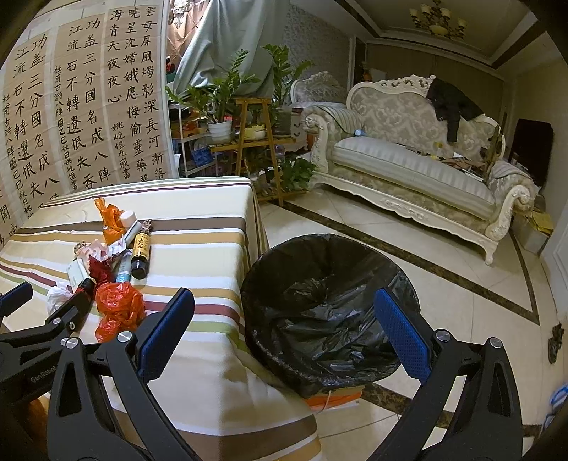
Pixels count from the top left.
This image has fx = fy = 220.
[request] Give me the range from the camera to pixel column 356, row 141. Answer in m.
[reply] 1.44 m
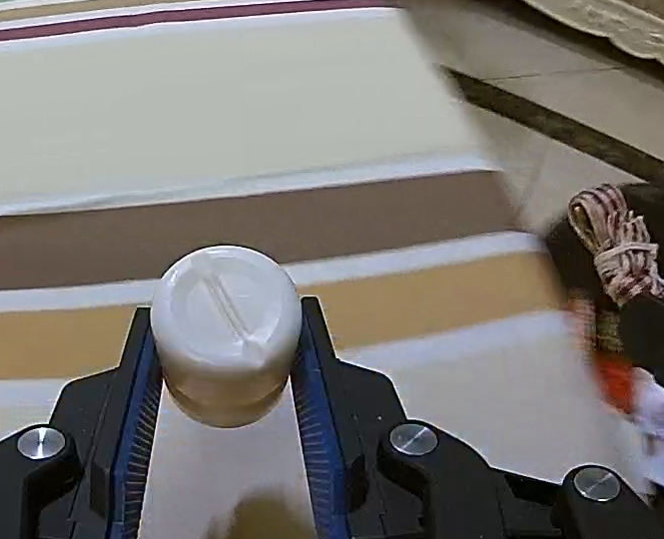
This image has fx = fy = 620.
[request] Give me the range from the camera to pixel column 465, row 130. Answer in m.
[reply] 0.23 m
